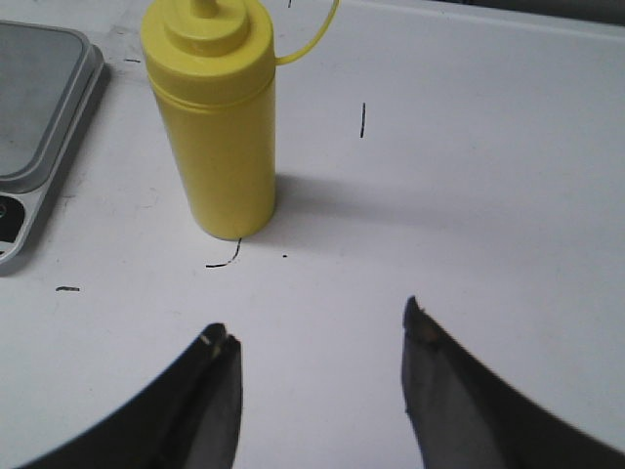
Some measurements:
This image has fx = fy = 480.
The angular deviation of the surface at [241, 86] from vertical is 5 deg.
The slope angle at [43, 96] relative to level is 2 deg.
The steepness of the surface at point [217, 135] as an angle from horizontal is 89 deg.
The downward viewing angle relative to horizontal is 63 deg.
